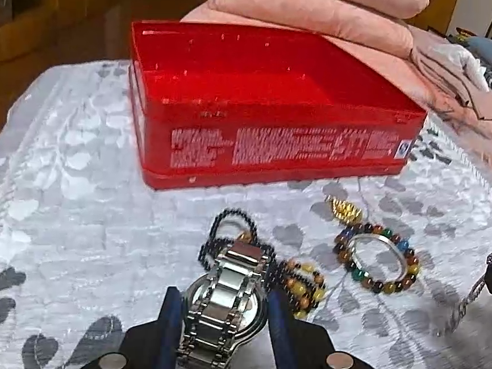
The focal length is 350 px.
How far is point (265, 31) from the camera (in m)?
0.40
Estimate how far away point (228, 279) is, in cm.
11.8
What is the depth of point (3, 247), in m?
0.18
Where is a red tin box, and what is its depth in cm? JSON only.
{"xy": [229, 104], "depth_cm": 21.2}
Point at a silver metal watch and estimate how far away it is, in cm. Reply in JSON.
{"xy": [226, 302], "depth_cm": 11.2}
